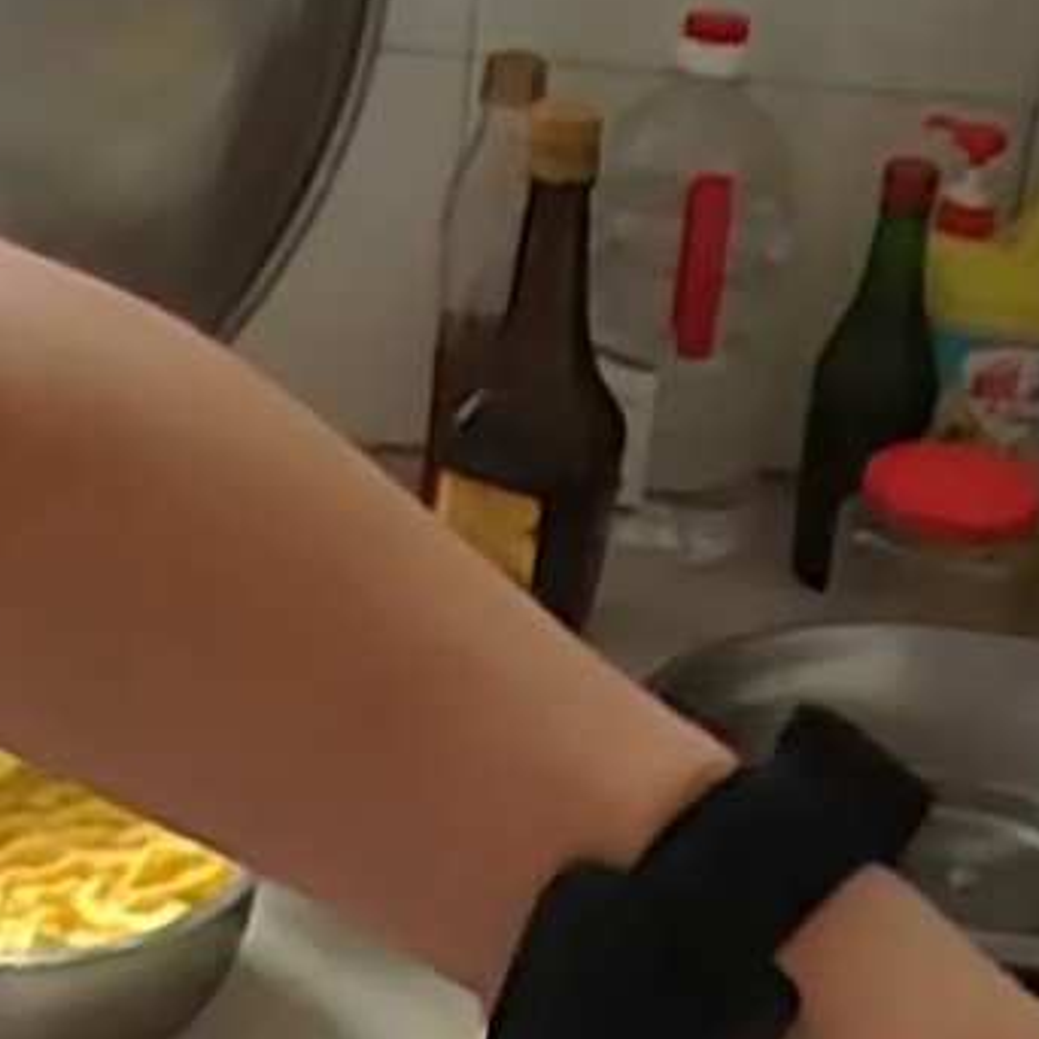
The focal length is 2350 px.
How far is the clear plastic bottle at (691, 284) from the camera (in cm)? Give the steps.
Edges: (704, 7), (682, 500)
Actual size ~ 25.4 cm
Size in the image = sqrt((704 - 682)**2 + (500 - 7)**2) = 493 px
Distance from the camera = focal length * actual size / size in the image = 2350 * 25.4 / 493 = 121.1 cm
